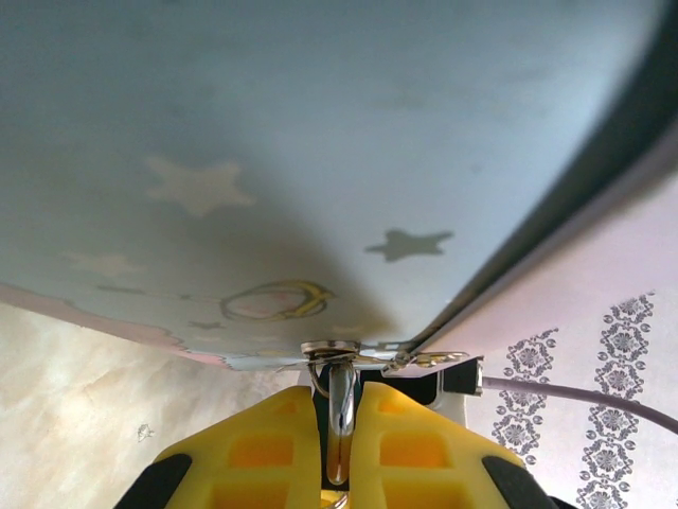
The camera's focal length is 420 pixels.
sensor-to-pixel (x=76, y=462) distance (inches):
5.3
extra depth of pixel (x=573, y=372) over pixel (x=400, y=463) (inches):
22.7
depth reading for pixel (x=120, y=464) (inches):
6.3
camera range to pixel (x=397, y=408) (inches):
3.2
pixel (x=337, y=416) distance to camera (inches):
3.0
